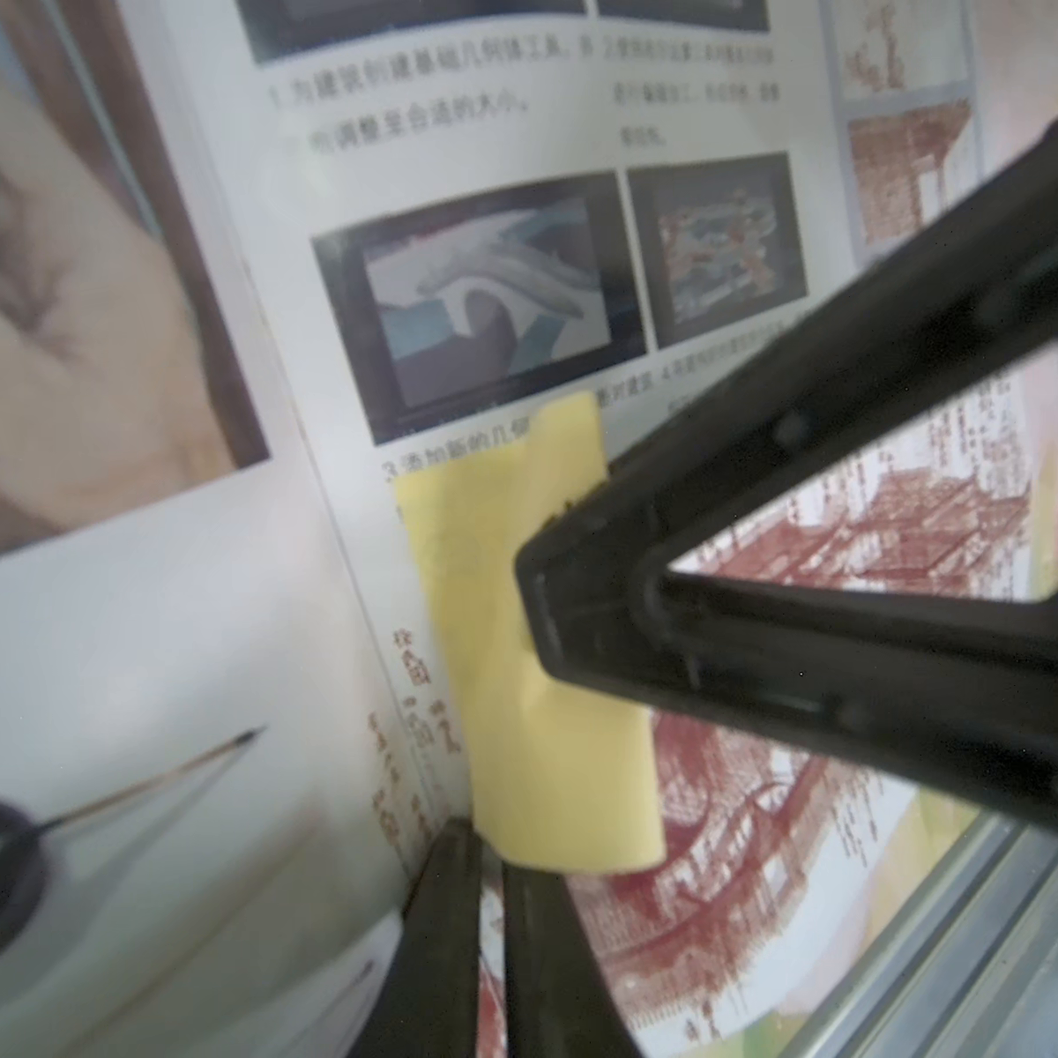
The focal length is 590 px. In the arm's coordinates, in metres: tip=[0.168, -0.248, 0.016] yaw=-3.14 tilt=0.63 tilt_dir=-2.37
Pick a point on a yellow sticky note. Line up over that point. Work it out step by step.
Yellow sticky note: pixel (538, 714)
Going straight down, the gripper lands at: (494, 851)
Error right in the image ≈ 0.005 m
Error up in the image ≈ 0.023 m
Image right, in the arm's axes = (cos(yaw), sin(yaw)) = (cos(-3.14), sin(-3.14)) = (-1.000, -0.002)
Image up, in the arm's axes = (-sin(yaw), cos(yaw)) = (0.002, -1.000)
Move = error right · image right + error up · image up = 0.005 · (-1.000, -0.002) + 0.023 · (0.002, -1.000) = (-0.005, -0.023) m
Goal = tip + move = (0.168, -0.248) + (-0.005, -0.023) = (0.163, -0.271) m
Length of the move = √((-0.005)² + (-0.023)²) = 0.024 m
Lined up before moving (within 0.02 m)? 0.024 ≥ 0.02, so no
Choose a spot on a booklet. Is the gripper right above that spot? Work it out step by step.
Booklet: pixel (22, 697)
Going straight down, the gripper lands at: (494, 851)
Error right in the image ≈ -0.059 m
Error up in the image ≈ 0.034 m
Image right, in the arm's axes = (cos(yaw), sin(yaw)) = (cos(-3.14), sin(-3.14)) = (-1.000, -0.002)
Image up, in the arm's axes = (-sin(yaw), cos(yaw)) = (0.002, -1.000)
Move = error right · image right + error up · image up = -0.059 · (-1.000, -0.002) + 0.034 · (0.002, -1.000) = (0.059, -0.034) m
Goal = tip + move = (0.168, -0.248) + (0.059, -0.034) = (0.227, -0.282) m
Length of the move = √(0.059² + (-0.034)²) = 0.068 m
Lined up (within 0.02 m)? 0.068 ≥ 0.02, so no
